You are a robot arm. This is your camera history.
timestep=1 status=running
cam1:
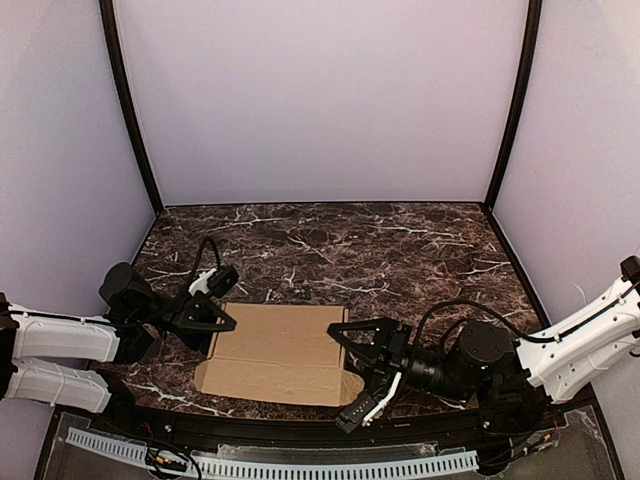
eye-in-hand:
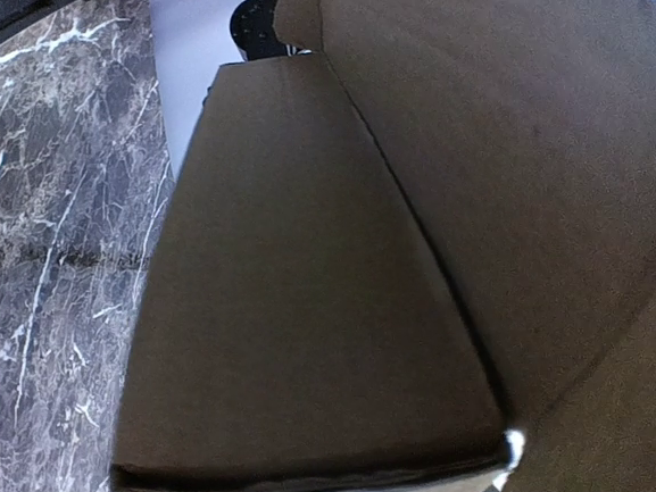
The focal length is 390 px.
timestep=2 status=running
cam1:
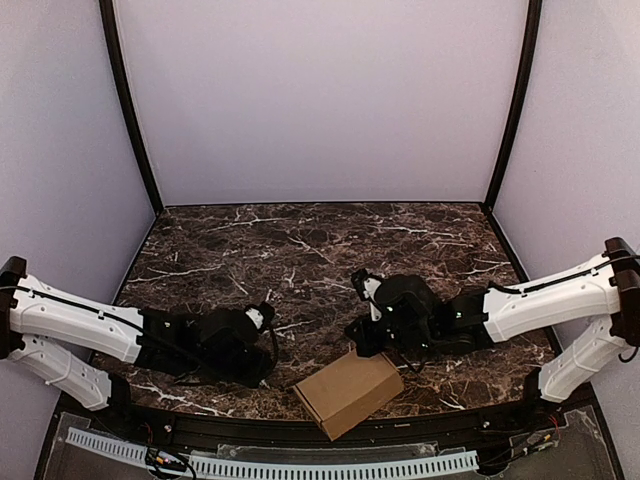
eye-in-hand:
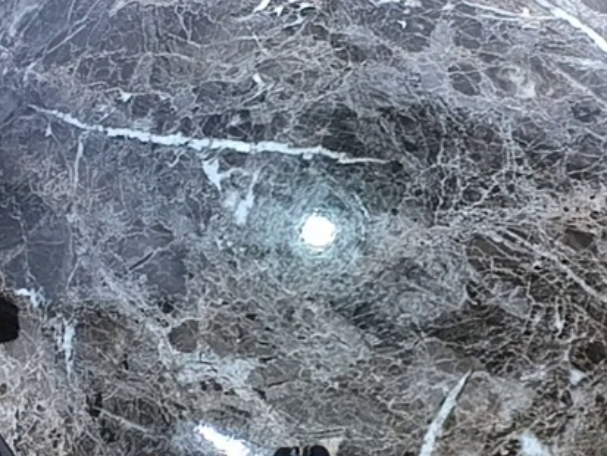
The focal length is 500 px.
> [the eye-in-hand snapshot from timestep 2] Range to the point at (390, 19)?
24.1cm
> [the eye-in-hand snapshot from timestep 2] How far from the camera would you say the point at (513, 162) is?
19.6cm
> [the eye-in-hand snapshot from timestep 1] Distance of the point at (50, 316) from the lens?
31.3cm
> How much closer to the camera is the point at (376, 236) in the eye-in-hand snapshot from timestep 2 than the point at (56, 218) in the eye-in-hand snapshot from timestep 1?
11.3cm
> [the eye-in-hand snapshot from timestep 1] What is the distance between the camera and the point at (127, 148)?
48.5cm
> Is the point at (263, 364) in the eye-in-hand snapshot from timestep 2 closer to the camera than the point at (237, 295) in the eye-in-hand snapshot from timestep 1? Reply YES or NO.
NO
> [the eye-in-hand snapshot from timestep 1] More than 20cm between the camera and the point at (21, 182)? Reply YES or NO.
YES
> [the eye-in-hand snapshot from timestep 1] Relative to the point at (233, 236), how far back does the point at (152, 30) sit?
43.0cm
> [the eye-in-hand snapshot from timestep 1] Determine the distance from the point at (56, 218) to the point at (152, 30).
36.1cm
